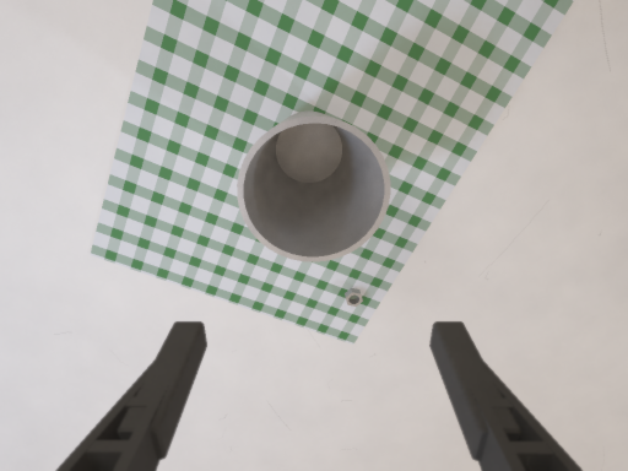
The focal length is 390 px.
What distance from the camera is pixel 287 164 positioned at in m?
0.27

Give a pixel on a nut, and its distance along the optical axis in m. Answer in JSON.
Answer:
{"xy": [353, 293], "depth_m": 0.313}

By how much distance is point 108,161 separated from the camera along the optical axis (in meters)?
0.27

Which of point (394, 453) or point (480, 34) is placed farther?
point (394, 453)

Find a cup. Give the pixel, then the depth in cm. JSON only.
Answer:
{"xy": [313, 188], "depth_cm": 26.6}

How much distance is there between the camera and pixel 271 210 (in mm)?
219

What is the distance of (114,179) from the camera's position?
0.889ft

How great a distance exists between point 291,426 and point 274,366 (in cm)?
8.2

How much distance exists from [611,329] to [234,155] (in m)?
0.36

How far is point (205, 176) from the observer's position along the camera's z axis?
27.2 centimetres

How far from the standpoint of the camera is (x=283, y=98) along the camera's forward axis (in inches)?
9.92

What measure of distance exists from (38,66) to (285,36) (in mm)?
153

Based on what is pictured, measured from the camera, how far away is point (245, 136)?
262mm

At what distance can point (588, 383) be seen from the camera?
379 millimetres

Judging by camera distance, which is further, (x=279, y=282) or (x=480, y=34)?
(x=279, y=282)

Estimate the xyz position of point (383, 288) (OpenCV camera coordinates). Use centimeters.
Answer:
(5.7, 4.4, 32.0)

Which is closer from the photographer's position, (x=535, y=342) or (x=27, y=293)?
(x=27, y=293)

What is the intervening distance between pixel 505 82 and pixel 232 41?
0.18m

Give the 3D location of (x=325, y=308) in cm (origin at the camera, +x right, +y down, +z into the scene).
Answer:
(1.0, 6.1, 32.6)
